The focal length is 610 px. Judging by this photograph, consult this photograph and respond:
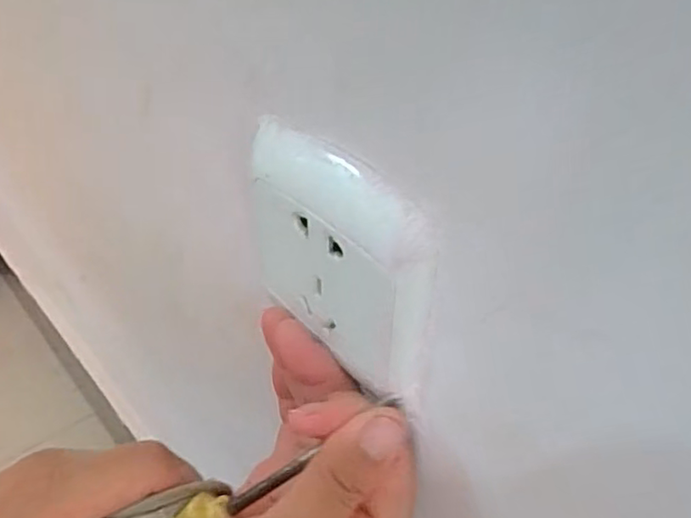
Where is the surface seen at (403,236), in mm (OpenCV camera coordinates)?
(16, -6, 172)

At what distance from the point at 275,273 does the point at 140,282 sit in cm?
19.5

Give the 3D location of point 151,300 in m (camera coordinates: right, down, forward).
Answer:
(-0.123, 0.026, 0.391)

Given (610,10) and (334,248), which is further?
(610,10)

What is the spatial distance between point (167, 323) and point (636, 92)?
1.229 ft

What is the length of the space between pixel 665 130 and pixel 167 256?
381 millimetres

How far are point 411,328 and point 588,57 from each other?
346mm

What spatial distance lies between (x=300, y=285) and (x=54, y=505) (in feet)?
0.361

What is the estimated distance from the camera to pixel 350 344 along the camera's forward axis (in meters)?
0.213

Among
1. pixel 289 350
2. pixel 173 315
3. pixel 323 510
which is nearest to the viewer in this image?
pixel 323 510

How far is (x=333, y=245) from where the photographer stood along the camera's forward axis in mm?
195

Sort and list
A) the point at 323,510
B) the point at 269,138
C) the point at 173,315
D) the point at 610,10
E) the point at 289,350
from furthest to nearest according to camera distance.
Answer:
the point at 610,10 > the point at 173,315 > the point at 289,350 > the point at 269,138 > the point at 323,510

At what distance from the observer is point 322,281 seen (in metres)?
0.211

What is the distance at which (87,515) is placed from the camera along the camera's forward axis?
20.8 cm

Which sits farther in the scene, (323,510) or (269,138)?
(269,138)

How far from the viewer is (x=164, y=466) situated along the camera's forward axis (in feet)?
0.724

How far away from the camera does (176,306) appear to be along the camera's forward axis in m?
0.361

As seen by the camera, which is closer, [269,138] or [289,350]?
[269,138]

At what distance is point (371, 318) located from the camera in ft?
0.644

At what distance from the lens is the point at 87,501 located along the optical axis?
20.8 cm

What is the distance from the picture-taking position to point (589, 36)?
43.5 cm

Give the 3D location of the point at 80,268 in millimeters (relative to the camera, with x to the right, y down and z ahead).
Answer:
(-237, 9, 550)
